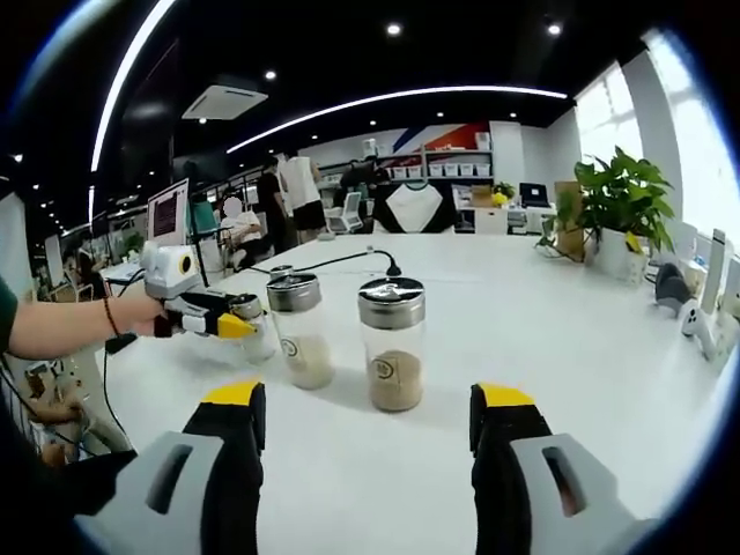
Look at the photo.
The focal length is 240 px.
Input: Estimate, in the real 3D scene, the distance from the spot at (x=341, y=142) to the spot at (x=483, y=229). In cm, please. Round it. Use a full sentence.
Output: The 3D distance between the spot at (x=341, y=142) and the spot at (x=483, y=229) comes to 407cm.
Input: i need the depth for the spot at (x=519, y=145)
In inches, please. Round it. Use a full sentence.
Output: The spot at (x=519, y=145) is at a depth of 141in.
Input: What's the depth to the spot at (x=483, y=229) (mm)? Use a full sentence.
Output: The distance from the camera to the spot at (x=483, y=229) is 2485mm.
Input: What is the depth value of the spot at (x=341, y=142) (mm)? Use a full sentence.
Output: The range from the camera to the spot at (x=341, y=142) is 5003mm.
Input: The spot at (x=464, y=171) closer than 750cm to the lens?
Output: Yep
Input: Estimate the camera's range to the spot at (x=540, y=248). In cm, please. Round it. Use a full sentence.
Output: In camera coordinates, the spot at (x=540, y=248) has a depth of 73cm.
